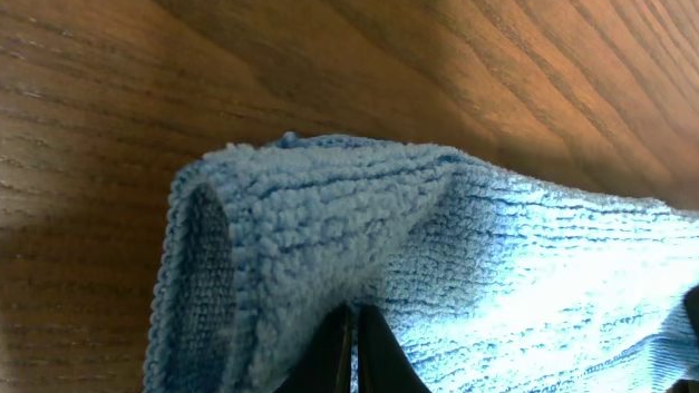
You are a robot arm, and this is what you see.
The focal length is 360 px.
distance pixel (407, 158) and pixel (380, 123)
Give it in centimetres.
1 cm
Say which is more distant from the camera: pixel (648, 59) or pixel (217, 150).
pixel (648, 59)
For this image, determine the depth of pixel (368, 279). Give it in centimetres.
9 cm
For this image, is the camera closer to pixel (128, 133) or not, when compared with pixel (380, 123)? Return a boolean.
true
Pixel (407, 158) is how far from the camera? Give it in centimetres.
9 cm
